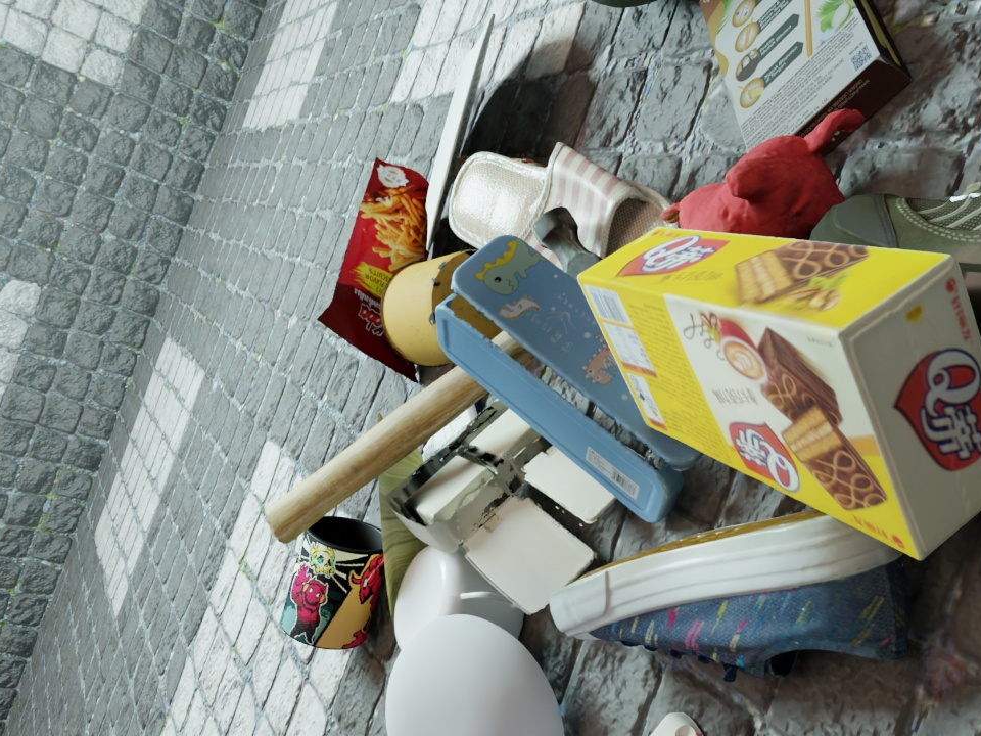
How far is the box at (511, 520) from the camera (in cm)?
68.8
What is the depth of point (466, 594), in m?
0.678
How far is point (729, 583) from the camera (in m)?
0.470
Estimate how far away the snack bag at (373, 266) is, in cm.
97.9
